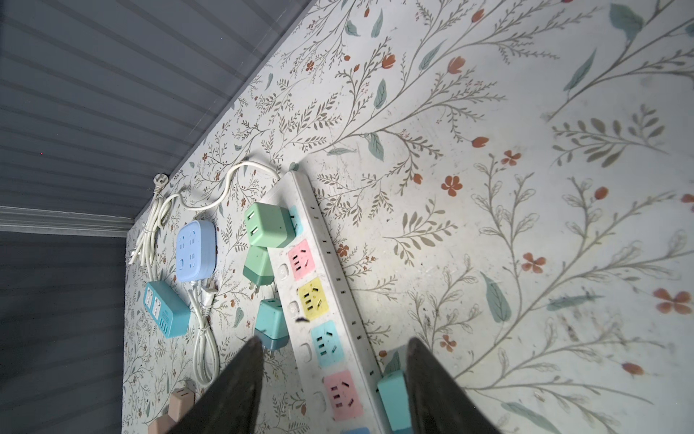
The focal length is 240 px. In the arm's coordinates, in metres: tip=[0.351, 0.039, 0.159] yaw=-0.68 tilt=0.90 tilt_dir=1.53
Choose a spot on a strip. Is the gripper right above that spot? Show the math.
Strip: pixel (286, 270)
Where the gripper would land: (434, 304)
Error right in the image ≈ -0.154 m
Error up in the image ≈ 0.027 m
Image right, in the arm's axes = (cos(yaw), sin(yaw)) = (cos(-0.68), sin(-0.68)) = (0.778, -0.629)
Image up, in the arm's axes = (-sin(yaw), cos(yaw)) = (0.629, 0.778)
Move = error right · image right + error up · image up = -0.154 · (0.778, -0.629) + 0.027 · (0.629, 0.778) = (-0.103, 0.118) m
New position = tip + move = (0.351, 0.039) + (-0.103, 0.118) = (0.248, 0.157) m
Length of the move = √((-0.103)² + 0.118²) = 0.157 m
Lined up (within 0.02 m)? 0.157 ≥ 0.02, so no
